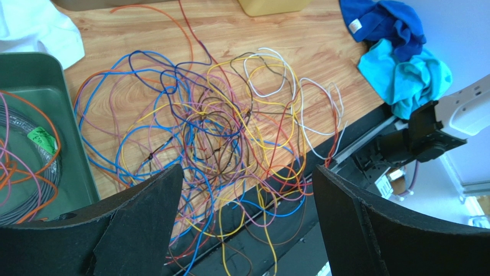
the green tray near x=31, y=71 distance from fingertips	23.3 centimetres
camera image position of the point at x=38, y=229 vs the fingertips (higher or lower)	lower
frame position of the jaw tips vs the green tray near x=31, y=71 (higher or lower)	lower
